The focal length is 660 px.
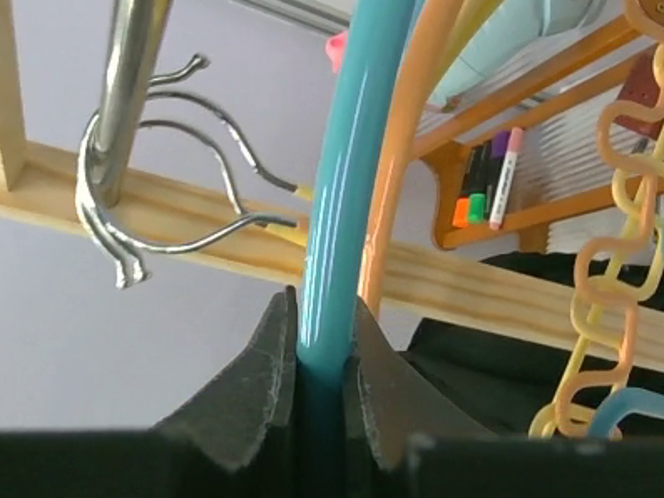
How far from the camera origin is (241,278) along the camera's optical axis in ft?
2.79

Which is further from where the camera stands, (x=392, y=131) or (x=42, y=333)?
(x=42, y=333)

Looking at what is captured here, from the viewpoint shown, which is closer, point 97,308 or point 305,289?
point 305,289

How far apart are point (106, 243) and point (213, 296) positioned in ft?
2.12

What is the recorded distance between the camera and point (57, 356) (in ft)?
2.51

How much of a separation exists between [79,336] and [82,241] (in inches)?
4.47

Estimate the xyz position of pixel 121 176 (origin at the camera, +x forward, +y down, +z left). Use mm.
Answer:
(188, -21, 61)

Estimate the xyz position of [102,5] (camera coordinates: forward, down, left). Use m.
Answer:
(0.823, -0.313, 0.295)

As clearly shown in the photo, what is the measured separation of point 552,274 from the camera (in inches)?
21.32

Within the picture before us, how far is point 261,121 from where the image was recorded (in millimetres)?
882

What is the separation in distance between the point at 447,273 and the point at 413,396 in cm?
16.8

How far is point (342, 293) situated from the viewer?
0.339 feet

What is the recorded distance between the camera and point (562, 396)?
23.5 centimetres

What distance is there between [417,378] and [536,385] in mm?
396

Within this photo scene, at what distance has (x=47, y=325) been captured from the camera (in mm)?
765

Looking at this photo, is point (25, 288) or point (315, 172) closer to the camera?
point (25, 288)

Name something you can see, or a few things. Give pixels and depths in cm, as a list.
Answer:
- blue bar [360,114]: 9.8 cm

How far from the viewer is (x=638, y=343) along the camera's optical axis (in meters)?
0.28
